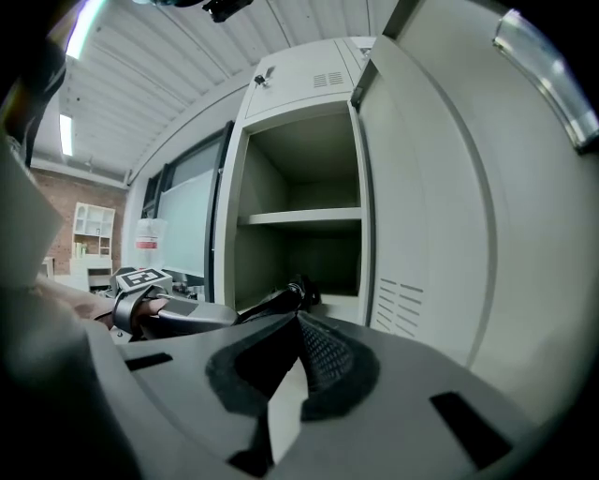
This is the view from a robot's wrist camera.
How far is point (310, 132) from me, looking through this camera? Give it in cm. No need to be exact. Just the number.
29

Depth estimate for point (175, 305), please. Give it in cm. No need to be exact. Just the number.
11

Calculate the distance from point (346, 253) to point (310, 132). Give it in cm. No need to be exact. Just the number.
43

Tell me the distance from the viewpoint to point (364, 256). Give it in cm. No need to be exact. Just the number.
18

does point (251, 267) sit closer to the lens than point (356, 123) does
no

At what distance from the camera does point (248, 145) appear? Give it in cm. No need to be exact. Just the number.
31

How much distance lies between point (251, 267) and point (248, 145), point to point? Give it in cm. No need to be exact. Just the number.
31

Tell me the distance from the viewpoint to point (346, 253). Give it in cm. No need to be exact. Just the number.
54

